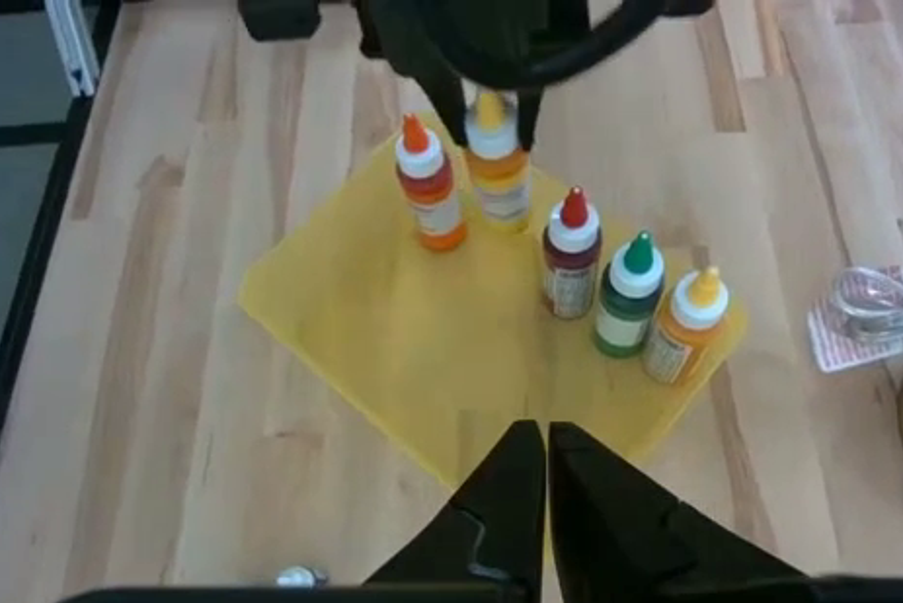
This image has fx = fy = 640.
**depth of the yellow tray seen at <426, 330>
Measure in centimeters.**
43.6 cm

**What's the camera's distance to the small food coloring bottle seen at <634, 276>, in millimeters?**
332 mm

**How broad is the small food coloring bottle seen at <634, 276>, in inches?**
1.2 in

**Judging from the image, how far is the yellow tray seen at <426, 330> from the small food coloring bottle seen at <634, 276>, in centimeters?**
16.1 cm

